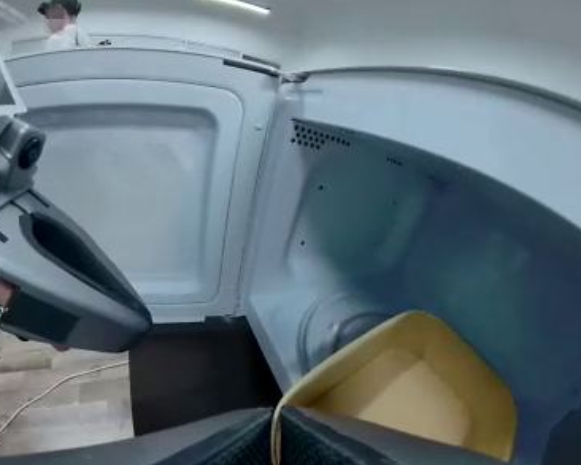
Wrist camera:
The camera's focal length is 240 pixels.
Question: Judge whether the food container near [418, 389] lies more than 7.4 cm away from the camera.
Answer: Yes.

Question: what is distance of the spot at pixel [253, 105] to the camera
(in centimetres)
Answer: 17.3 cm.

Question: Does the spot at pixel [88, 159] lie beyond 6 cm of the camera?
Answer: Yes.

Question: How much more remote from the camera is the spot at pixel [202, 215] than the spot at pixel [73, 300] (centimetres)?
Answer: 12.7 cm.

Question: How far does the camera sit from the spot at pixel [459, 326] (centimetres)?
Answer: 27.5 cm.

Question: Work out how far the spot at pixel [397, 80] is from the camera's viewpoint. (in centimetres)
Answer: 10.0 cm.

